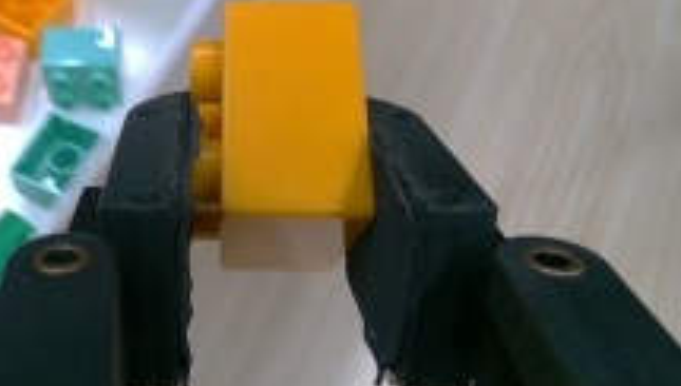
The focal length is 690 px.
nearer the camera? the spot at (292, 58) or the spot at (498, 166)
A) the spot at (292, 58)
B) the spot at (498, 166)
A)
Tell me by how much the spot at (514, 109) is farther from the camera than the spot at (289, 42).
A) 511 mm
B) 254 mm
B)
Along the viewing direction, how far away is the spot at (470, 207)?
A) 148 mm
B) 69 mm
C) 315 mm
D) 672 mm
B)
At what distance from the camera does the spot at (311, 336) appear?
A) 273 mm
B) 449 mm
A)
